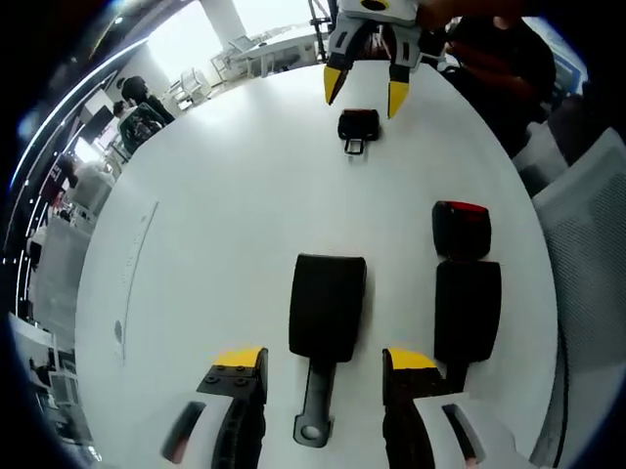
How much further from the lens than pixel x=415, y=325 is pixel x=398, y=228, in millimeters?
34 mm.
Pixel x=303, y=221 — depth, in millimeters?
202 mm.
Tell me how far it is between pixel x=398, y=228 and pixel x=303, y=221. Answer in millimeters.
91 mm.
